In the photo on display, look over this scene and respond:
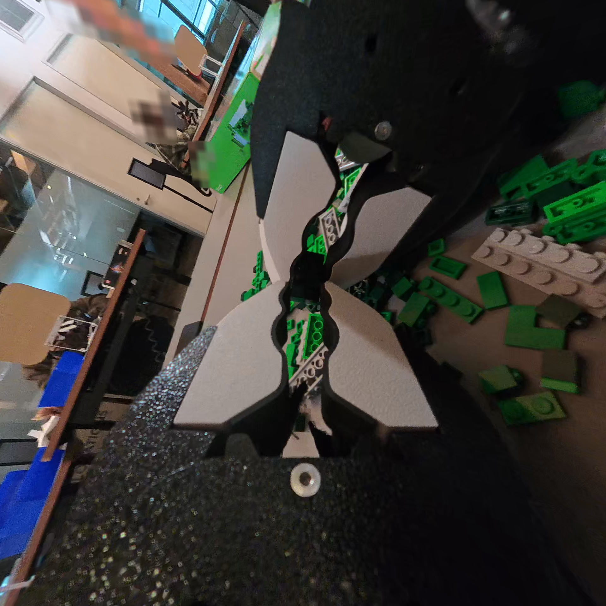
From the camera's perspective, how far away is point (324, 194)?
11.2 centimetres

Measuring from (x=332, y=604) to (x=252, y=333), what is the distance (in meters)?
0.068

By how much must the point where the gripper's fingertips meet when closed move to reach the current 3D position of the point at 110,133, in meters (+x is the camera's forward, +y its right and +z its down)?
(3.336, -2.633, -2.304)

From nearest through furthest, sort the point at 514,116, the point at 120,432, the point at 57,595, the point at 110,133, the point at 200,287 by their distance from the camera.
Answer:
1. the point at 57,595
2. the point at 120,432
3. the point at 514,116
4. the point at 200,287
5. the point at 110,133

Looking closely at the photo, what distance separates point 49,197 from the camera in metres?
2.999

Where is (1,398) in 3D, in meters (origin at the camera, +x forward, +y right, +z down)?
(2.513, -2.978, 0.947)

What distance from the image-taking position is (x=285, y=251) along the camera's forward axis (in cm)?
13.4

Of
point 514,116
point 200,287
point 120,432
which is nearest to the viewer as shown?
point 120,432

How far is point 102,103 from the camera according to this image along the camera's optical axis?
11.311 ft

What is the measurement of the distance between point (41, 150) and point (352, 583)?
4.648 metres

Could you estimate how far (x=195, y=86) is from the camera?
9.488 ft

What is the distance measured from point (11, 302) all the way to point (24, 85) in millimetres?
3677

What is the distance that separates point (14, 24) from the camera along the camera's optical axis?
9.743 ft

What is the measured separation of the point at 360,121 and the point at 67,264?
406.5cm

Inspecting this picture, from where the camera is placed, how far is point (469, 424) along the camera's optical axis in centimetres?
6.4

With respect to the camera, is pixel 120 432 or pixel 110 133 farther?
pixel 110 133

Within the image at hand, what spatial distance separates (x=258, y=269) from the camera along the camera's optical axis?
296mm

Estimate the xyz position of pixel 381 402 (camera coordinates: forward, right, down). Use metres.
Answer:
(0.068, 0.021, 0.027)

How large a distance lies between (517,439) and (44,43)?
550.1 cm

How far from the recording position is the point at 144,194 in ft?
11.888

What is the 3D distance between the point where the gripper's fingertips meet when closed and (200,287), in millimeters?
394

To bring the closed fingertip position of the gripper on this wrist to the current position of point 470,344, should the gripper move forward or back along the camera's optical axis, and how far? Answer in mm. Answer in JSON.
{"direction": "back", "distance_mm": 36}

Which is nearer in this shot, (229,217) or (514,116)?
(514,116)

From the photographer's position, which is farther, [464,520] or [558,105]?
[558,105]

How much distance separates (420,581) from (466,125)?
12.0 cm

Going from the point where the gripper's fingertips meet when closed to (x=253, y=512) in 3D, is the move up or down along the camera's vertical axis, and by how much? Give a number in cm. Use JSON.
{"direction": "down", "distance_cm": 4.6}

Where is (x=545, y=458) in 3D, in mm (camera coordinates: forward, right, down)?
(81, 78, 50)
